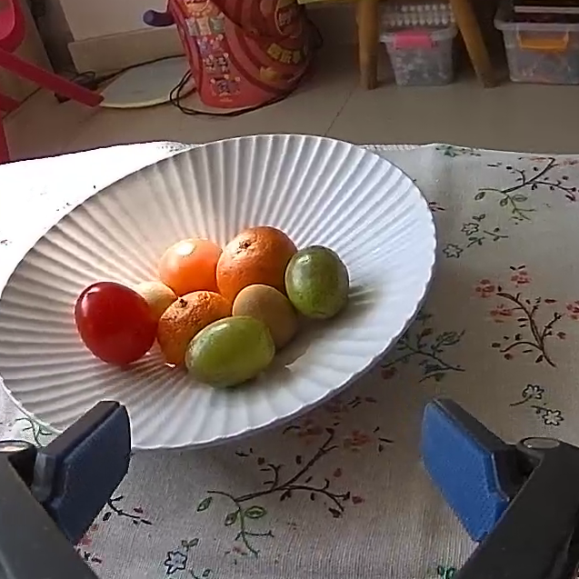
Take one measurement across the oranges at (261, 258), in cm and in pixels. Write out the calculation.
True size ≈ 3.7 cm
Edges: (215, 271), (295, 250)
Size in pixels = √((295 − 215)² + (271 − 250)²) = 83 px
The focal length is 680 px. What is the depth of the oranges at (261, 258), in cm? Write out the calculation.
Distance = focal length × true size / size in pixels = 680 × 3.7 / 83 = 30.3 cm
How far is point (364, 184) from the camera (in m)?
0.332
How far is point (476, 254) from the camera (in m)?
0.325
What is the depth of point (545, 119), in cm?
102.9
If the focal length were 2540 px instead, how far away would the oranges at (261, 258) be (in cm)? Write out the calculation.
Distance = focal length × true size / size in pixels = 2540 × 3.7 / 83 = 113.2 cm
